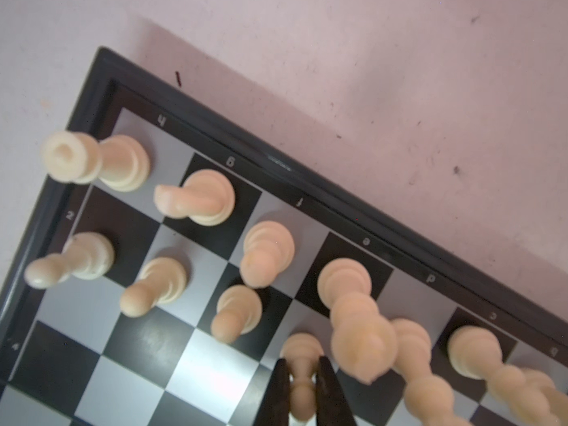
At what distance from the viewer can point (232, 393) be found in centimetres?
10.6

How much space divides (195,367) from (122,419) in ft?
0.123

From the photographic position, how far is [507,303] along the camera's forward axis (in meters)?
0.094

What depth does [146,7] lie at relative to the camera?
4.54 inches

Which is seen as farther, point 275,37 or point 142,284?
point 275,37

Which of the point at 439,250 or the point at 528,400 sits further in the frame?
the point at 439,250

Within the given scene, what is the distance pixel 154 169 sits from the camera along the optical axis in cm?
10.0

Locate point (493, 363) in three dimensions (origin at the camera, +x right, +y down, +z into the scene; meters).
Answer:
(0.068, 0.046, 0.083)

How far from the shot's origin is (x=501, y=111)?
0.108 meters

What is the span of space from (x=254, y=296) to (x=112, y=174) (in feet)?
0.193

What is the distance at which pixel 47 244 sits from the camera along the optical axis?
0.347 ft

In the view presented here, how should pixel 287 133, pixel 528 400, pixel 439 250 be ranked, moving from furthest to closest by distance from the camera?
pixel 287 133
pixel 439 250
pixel 528 400

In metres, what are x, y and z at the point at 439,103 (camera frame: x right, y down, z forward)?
(0.064, -0.043, 0.109)

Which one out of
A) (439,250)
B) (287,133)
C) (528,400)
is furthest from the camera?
(287,133)

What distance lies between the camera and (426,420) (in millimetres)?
63

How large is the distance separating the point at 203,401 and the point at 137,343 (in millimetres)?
33

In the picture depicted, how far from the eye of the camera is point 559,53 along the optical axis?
104mm

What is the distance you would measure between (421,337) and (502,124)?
8.8 cm

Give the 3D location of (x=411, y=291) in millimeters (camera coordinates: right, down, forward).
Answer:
(47, 28, 98)

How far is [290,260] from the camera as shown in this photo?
0.309ft

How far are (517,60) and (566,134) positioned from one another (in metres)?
0.036

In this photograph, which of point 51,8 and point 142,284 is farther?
point 51,8
